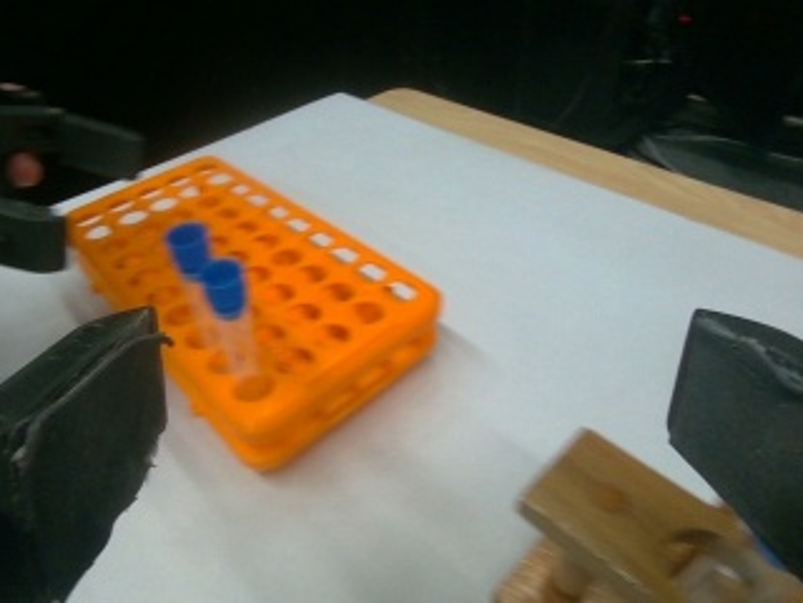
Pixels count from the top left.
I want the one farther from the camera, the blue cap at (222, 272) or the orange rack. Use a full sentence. Of the blue cap at (222, 272) and the orange rack, the more remote from the camera is the orange rack.
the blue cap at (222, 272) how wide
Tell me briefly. For the blue cap at (222, 272), the width is 1.4 centimetres.
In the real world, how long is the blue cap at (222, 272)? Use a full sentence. The true length of the blue cap at (222, 272), not its pixel size, is 2.1 centimetres.
